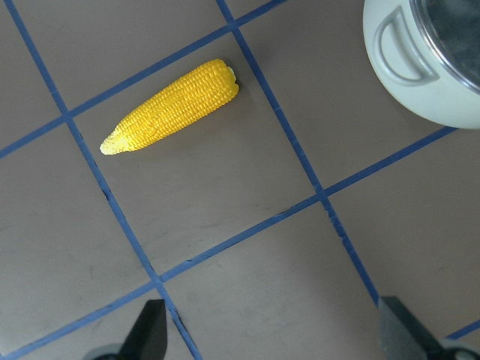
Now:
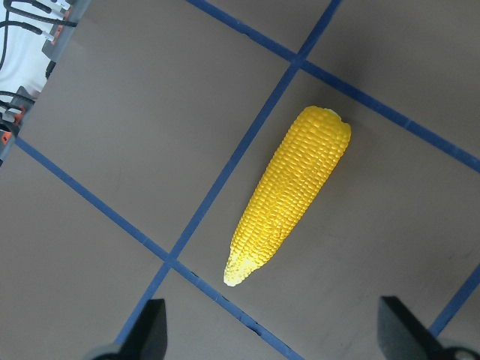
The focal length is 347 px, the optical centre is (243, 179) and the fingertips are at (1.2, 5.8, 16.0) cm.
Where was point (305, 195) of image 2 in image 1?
[185, 115]
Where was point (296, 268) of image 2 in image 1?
[156, 166]
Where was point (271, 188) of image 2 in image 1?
[164, 98]
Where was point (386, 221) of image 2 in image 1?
[230, 164]
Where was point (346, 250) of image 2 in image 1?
[195, 170]
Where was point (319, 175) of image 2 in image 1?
[201, 107]
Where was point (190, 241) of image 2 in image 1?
[90, 110]
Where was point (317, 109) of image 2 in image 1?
[222, 63]
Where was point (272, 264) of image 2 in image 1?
[140, 155]
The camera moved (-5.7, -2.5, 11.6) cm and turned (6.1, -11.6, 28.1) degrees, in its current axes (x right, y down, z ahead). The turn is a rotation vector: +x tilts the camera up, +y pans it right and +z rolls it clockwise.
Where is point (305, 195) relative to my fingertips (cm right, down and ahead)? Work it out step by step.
Match in image 1: (185, 115)
Lens distortion: small
Corrected for the turn = (185, 115) rotated by (-6.1, 11.6, -28.1) degrees = (240, 169)
Parallax in x = 240 - 305 = -65 px
Pixels from centre = 240 - 243 = -3 px
Depth = (focal length * move right - pixels from centre * move ahead) / parallax = (347 * (-5.7) - (-3) * 11.6) / (-65) = (-1977.9 - (-34.8)) / (-65) = -1943.1 / (-65) = 29.9 cm
Right of the camera = (x - centre x) * depth / focal length = (305 - 243) * 29.9 / 347 = 5.3 cm
Down from the camera = (y - centre y) * depth / focal length = (195 - 179) * 29.9 / 347 = 1.4 cm
From the fingertips = (right, down, depth) - fingertips = (5.3, 1.4, 29.9) - (1.2, 5.8, 16.0) = (4.1, -4.4, 13.9) cm
Would closing now pinch that exact spot? no
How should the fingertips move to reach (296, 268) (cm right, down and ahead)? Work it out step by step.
Match in image 1: (156, 166)
Lens distortion: small
Corrected for the turn = (156, 166) rotated by (-6.1, 11.6, -28.1) degrees = (238, 226)
Parallax in x = 238 - 296 = -58 px
Pixels from centre = 238 - 243 = -5 px
Depth = (focal length * move right - pixels from centre * move ahead) / parallax = (347 * (-5.7) - (-5) * 11.6) / (-58) = (-1977.9 - (-58)) / (-58) = -1919.9 / (-58) = 33.1 cm
Right of the camera = (x - centre x) * depth / focal length = (296 - 243) * 33.1 / 347 = 5.1 cm
Down from the camera = (y - centre y) * depth / focal length = (268 - 179) * 33.1 / 347 = 8.5 cm
From the fingertips = (right, down, depth) - fingertips = (5.1, 8.5, 33.1) - (1.2, 5.8, 16.0) = (3.9, 2.7, 17.1) cm
Would closing now pinch that exact spot? no
